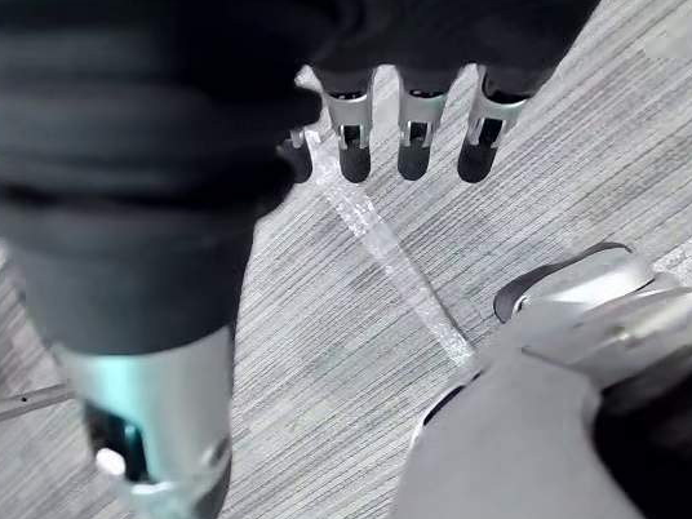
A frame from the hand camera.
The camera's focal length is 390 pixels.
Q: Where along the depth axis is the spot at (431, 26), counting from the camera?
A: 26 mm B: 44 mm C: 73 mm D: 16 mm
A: C
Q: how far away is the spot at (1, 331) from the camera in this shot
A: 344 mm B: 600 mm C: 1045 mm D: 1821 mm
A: C
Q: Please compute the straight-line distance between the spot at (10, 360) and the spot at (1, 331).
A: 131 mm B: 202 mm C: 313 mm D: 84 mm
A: D
